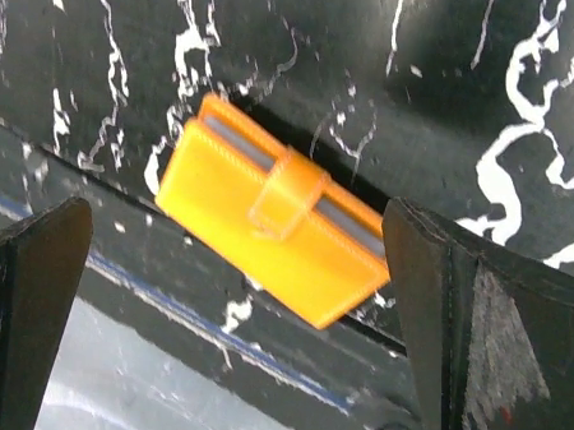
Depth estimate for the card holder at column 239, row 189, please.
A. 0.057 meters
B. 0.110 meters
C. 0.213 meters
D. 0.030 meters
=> C
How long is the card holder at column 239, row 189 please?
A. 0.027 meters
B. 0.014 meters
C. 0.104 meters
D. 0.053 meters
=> C
